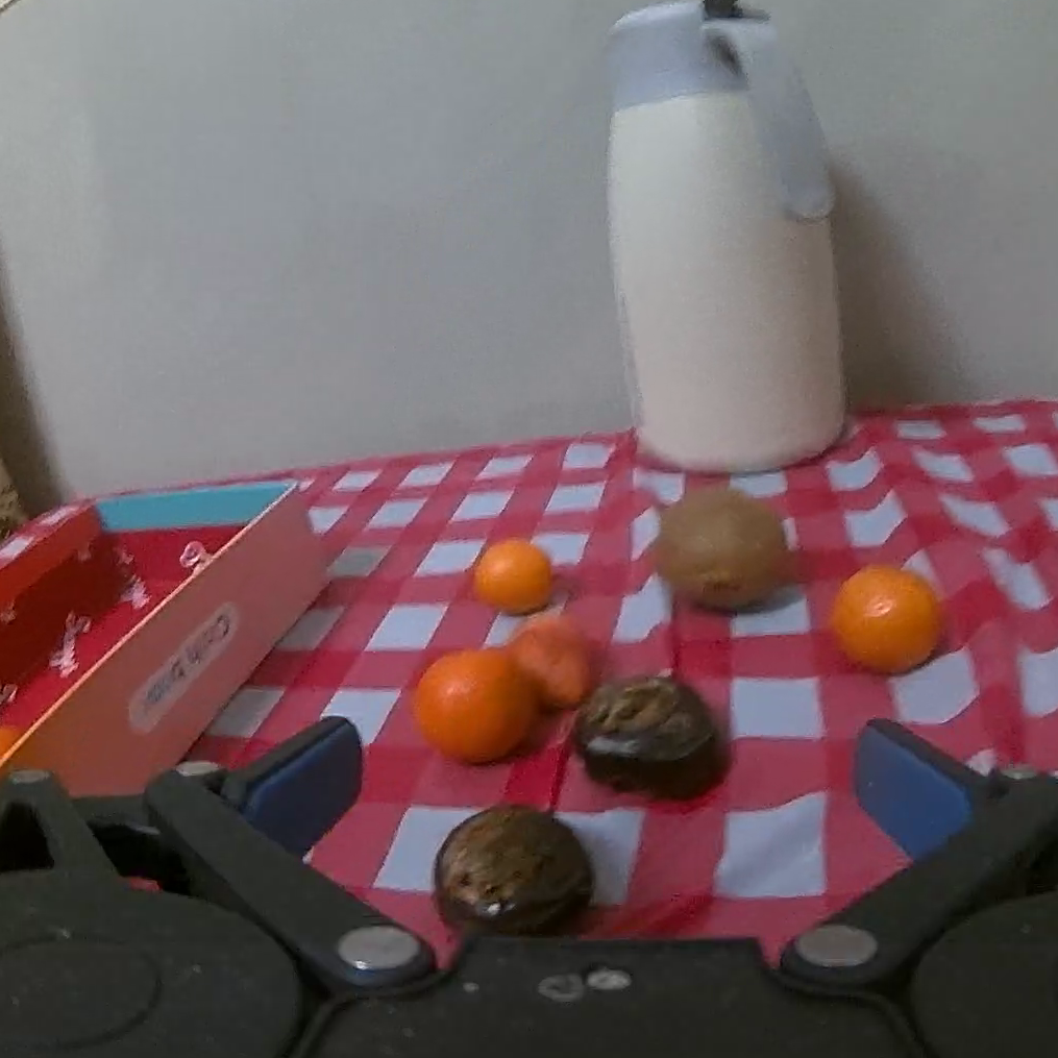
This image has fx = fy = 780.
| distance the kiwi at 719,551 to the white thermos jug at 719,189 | 188 mm |
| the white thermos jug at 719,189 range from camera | 351 mm |
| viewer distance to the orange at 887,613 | 239 mm |
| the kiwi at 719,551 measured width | 51 mm |
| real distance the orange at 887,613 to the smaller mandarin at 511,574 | 150 mm |
